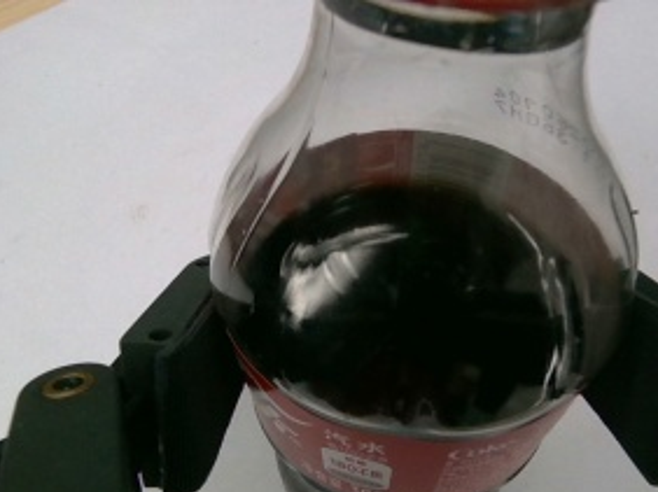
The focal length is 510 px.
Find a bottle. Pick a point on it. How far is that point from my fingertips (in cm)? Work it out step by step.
Where the fingertips would meet: at (412, 313), depth ≈ 11.4 cm
Bottle: at (425, 241), depth ≈ 6.7 cm
Ahead = object depth - fingertip depth = 6.7 - 11.4 = -4.7 cm
Right of the fingertips ≈ -0.2 cm
Down from the fingertips ≈ -1.3 cm
Distance = sqrt(ahead^2 + right^2 + down^2) = sqrt((-4.7)^2 + (-0.2)^2 + (-1.3)^2) = 4.9 cm
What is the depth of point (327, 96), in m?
0.064
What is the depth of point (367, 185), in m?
0.067
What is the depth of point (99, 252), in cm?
24.1
